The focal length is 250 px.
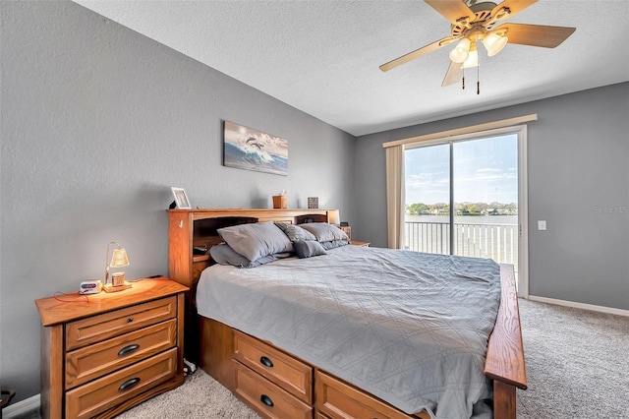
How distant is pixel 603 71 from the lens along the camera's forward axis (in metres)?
2.64

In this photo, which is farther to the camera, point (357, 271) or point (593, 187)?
point (593, 187)

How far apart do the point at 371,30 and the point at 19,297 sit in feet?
9.84

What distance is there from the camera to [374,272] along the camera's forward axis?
6.11 feet

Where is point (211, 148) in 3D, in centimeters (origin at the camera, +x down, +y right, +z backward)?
(-62, -103, -256)

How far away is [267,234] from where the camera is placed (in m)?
2.25

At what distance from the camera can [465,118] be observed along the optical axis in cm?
387

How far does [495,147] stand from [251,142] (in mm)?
3461

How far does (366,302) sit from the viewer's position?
126cm

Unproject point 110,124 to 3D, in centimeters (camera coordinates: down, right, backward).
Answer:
(-63, -152, -190)

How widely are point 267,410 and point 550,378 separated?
6.58 ft

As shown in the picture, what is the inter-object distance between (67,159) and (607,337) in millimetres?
4683

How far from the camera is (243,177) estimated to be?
2875mm

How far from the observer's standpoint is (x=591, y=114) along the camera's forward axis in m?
3.04

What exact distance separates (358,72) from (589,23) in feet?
5.83

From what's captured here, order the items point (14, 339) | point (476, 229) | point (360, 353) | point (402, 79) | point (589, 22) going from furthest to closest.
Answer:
point (476, 229) > point (402, 79) > point (589, 22) > point (14, 339) > point (360, 353)

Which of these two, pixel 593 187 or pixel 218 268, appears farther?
pixel 593 187

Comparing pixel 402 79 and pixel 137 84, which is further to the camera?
pixel 402 79

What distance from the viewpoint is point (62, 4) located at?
1700 mm

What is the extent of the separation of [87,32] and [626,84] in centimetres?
522

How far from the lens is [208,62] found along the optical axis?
244cm

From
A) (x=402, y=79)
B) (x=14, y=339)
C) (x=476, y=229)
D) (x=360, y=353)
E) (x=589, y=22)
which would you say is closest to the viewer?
(x=360, y=353)

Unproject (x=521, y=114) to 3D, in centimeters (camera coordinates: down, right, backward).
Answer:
(-128, 279, -344)
